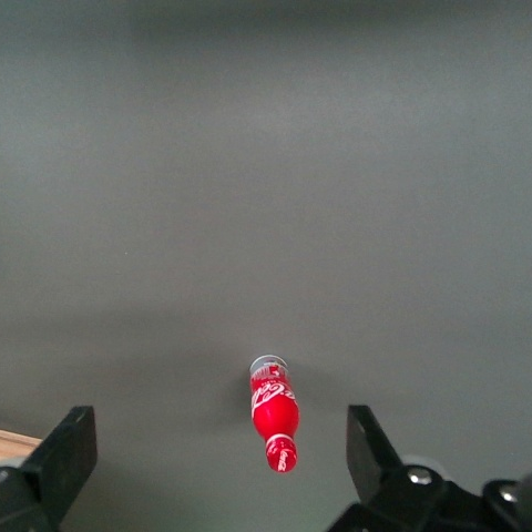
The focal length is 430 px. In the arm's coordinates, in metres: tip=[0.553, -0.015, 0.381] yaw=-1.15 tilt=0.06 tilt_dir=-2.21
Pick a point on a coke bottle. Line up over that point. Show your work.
Coke bottle: at (273, 416)
Spot straight below the gripper: (228, 253)
Gap right in the picture ≈ 0.043 m
Gap up in the picture ≈ -0.151 m
Picture right, in the arm's axes = (cos(yaw), sin(yaw)) = (cos(-1.15), sin(-1.15)) = (0.408, -0.913)
Picture up, in the arm's axes = (-sin(yaw), cos(yaw)) = (0.913, 0.408)
Move = gap right × picture right + gap up × picture up = 0.043 × (0.408, -0.913) + (-0.151) × (0.913, 0.408) = (-0.120, -0.101) m
Goal = tip + move = (0.553, -0.015) + (-0.120, -0.101) = (0.433, -0.116) m
Length of the move = √((-0.120)² + (-0.101)²) = 0.157 m
Lined up before the move (within 0.02 m)? 0.157 ≥ 0.02, so no
